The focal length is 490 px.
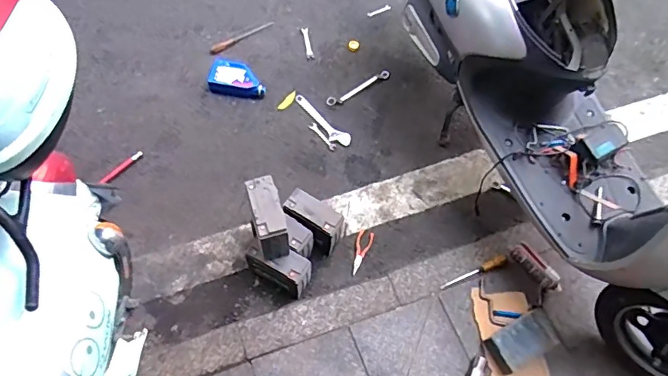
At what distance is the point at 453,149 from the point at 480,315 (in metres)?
0.623

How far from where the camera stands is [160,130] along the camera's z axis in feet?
5.724

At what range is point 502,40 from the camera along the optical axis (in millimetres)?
1294

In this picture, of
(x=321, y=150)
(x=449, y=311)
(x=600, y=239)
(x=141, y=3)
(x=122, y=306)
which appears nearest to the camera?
(x=122, y=306)

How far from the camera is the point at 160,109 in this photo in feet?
5.848

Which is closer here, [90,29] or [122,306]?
[122,306]

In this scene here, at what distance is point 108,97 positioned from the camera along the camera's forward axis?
1.768m

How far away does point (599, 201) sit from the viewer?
1.321 m

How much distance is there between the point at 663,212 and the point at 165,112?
156.6 centimetres

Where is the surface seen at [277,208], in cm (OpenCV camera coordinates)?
(-14.5, 5.2, 125.4)

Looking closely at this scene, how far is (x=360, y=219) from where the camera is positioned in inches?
62.57

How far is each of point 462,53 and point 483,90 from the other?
124mm

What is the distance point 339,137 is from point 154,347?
896mm

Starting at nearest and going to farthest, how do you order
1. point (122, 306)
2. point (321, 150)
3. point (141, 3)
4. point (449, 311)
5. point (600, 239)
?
1. point (122, 306)
2. point (600, 239)
3. point (449, 311)
4. point (321, 150)
5. point (141, 3)

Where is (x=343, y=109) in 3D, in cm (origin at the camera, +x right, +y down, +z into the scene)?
(3.5, -29.1, 181.0)

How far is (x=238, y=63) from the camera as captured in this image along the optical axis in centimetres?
186.6

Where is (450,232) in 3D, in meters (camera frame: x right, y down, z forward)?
(0.384, 0.145, 1.599)

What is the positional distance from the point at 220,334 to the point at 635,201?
122.2 cm

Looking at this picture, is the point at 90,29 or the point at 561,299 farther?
the point at 90,29

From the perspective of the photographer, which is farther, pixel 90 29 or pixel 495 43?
pixel 90 29

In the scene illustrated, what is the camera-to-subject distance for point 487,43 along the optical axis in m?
1.332

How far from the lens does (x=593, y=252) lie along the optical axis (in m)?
1.262

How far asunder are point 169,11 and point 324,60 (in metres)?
0.665
